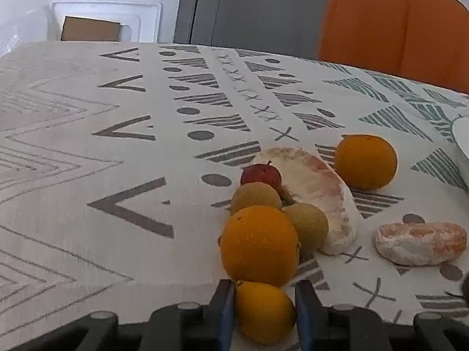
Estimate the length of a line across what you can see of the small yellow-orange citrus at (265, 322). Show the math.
Real size ≈ 2.2 cm
Endpoints: (265, 283), (265, 345)
Apparent size = 345 - 283 = 62 px
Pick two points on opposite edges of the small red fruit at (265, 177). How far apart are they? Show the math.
Real size ≈ 2.3 cm
Endpoints: (243, 170), (281, 182)
Apparent size = √((281 - 243)² + (182 - 170)²) = 40 px
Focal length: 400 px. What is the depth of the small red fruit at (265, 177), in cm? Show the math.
Distance from the camera = focal length · real size / apparent size = 400 · 2.3 / 40 = 23.0 cm
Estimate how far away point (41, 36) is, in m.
1.20
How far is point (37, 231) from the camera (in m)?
0.17
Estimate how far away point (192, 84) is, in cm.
34.6
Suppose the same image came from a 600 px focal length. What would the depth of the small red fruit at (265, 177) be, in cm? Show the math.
Distance from the camera = focal length · real size / apparent size = 600 · 2.3 / 40 = 34.5 cm
